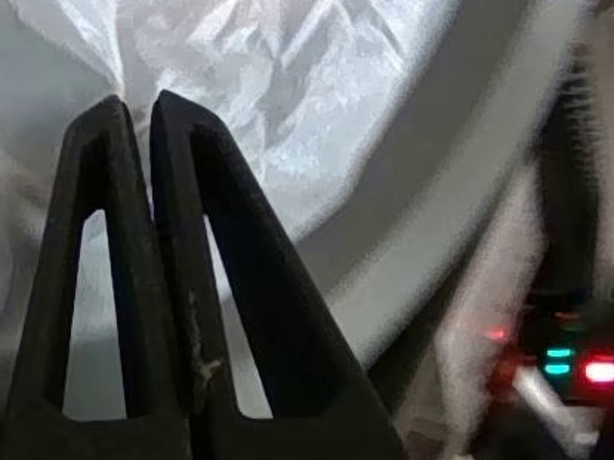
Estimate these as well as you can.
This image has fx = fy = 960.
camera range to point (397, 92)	19 cm.
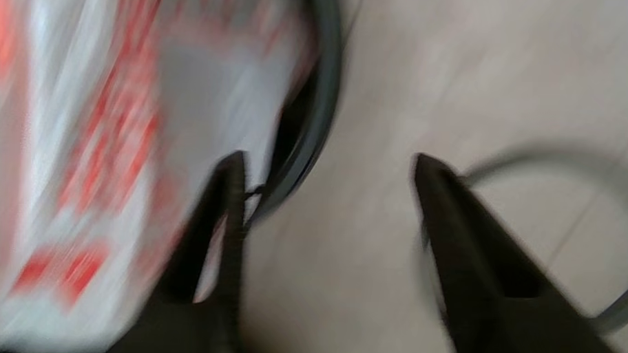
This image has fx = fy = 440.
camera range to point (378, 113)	48 cm.
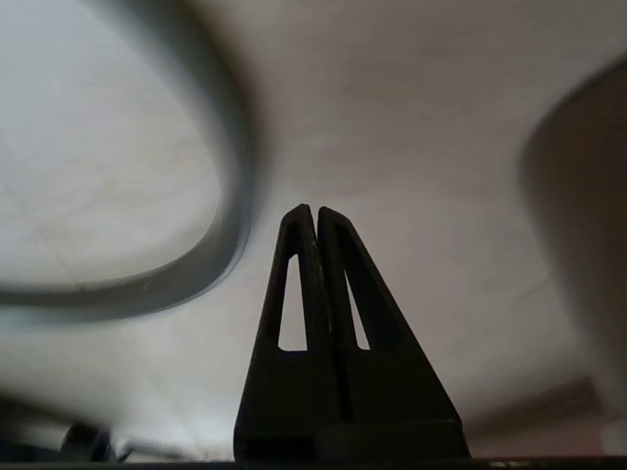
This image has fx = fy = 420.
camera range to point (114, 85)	14 cm.
